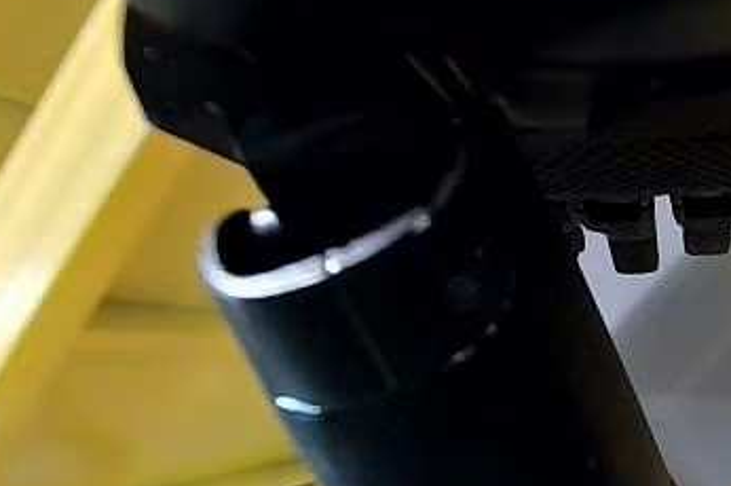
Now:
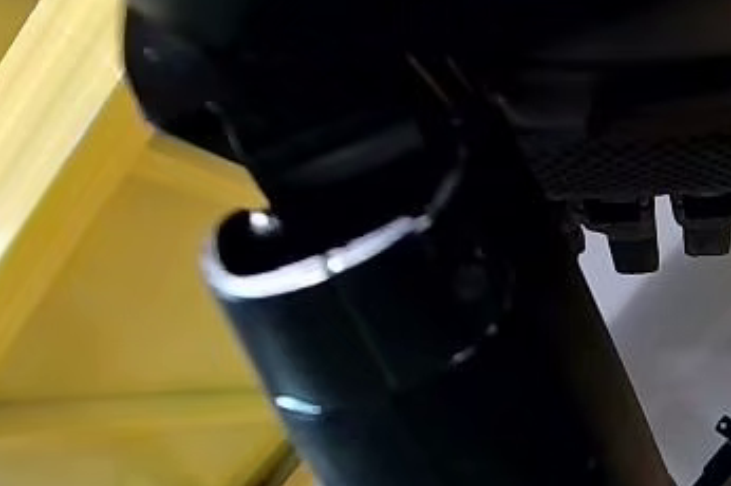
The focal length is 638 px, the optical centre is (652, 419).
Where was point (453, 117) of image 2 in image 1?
on the gripper
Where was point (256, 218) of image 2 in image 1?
on the gripper
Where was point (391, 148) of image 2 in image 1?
on the gripper
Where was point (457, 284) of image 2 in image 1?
on the gripper
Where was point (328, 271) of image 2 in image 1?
on the gripper
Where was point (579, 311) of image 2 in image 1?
on the gripper
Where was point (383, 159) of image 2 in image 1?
on the gripper
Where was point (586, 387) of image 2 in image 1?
on the gripper
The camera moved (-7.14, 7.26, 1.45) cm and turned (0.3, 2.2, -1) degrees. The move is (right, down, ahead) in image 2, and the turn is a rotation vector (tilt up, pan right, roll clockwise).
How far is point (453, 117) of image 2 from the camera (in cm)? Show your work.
In image 1: it moves with the camera, so can't triangulate
Estimated depth ~ 5.0 cm
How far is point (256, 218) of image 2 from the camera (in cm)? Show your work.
In image 1: it moves with the camera, so can't triangulate
Estimated depth ~ 5.3 cm
